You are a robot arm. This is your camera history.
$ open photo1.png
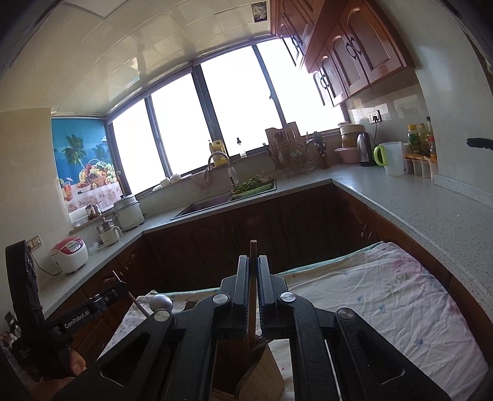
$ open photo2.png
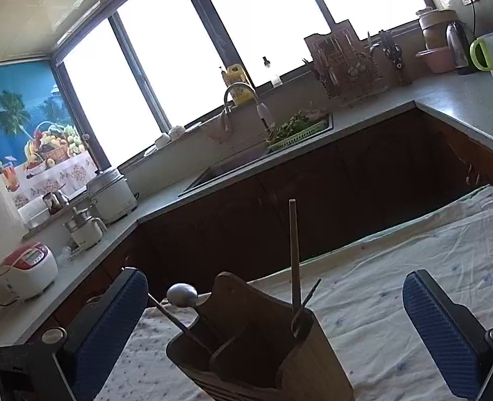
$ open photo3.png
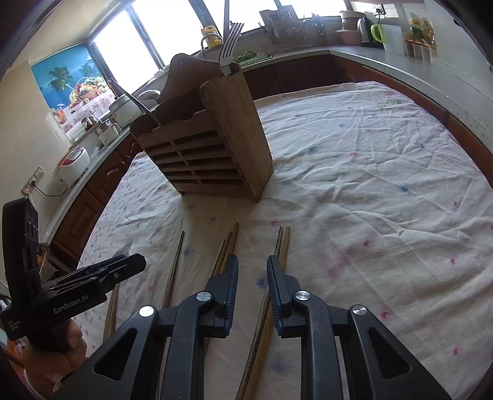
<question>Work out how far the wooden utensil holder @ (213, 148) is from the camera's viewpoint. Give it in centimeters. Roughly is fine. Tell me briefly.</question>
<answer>18 centimeters, roughly.</answer>
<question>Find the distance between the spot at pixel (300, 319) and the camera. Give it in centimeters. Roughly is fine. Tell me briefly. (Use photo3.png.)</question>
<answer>Roughly 7 centimeters.</answer>
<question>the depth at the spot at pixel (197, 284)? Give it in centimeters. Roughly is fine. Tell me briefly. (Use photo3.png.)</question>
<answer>Close to 17 centimeters.</answer>
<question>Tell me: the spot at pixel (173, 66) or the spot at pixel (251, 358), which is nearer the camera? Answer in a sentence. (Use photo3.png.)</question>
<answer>That would be the spot at pixel (251, 358).</answer>
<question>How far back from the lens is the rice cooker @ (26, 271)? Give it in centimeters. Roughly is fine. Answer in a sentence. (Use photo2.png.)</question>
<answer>That's 105 centimeters.</answer>
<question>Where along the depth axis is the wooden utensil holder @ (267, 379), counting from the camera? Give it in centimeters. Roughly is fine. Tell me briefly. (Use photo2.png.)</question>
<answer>Looks like 25 centimeters.</answer>
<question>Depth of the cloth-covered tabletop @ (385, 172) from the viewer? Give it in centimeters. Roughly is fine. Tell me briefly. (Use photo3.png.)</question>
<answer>About 17 centimeters from the camera.</answer>
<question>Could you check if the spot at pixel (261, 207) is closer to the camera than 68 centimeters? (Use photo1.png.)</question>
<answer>nope</answer>
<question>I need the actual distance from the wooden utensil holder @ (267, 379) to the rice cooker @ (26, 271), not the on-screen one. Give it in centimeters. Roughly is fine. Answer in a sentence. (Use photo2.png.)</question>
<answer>The distance is about 126 centimeters.</answer>
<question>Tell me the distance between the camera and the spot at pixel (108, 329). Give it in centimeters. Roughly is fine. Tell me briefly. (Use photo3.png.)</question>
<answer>16 centimeters, roughly.</answer>
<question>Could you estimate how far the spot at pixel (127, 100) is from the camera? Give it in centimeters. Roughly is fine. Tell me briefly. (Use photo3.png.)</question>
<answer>About 128 centimeters from the camera.</answer>
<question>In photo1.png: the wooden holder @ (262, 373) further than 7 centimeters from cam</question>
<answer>yep</answer>
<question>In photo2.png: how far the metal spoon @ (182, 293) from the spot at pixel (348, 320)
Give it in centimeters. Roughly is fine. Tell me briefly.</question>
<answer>22 centimeters or so.</answer>
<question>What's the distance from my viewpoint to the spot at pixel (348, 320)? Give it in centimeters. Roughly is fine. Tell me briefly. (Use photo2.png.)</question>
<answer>Roughly 37 centimeters.</answer>
